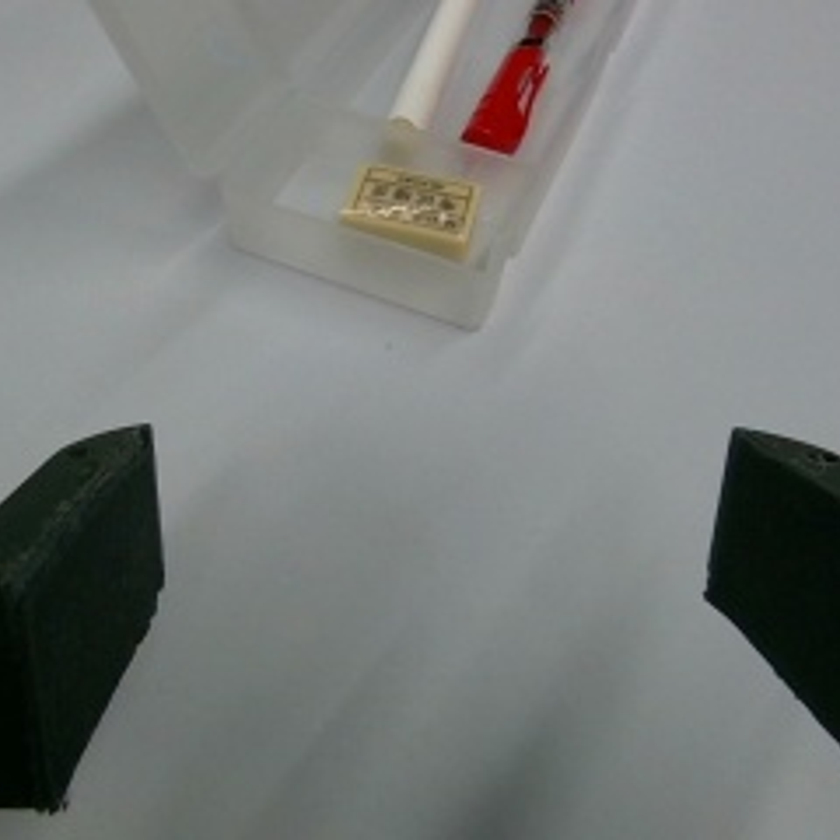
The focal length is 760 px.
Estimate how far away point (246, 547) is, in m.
0.157
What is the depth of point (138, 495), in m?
0.088
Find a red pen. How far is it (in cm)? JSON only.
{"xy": [516, 89], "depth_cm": 22.5}
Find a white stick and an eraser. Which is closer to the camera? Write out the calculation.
White stick: pixel (446, 61), depth ≈ 23.6 cm
Eraser: pixel (414, 197), depth ≈ 19.6 cm
Compare the depths: 19.6 < 23.6
Closer to the camera: eraser
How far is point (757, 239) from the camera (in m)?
0.207
